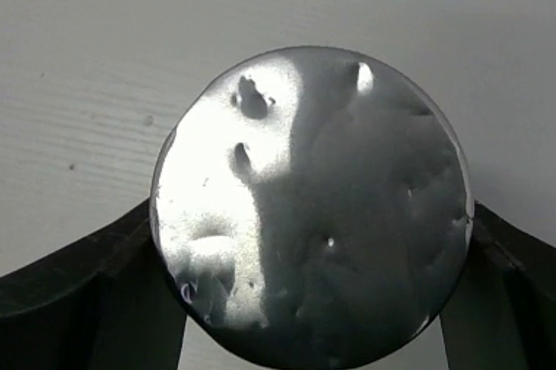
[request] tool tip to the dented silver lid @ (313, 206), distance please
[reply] 2 in
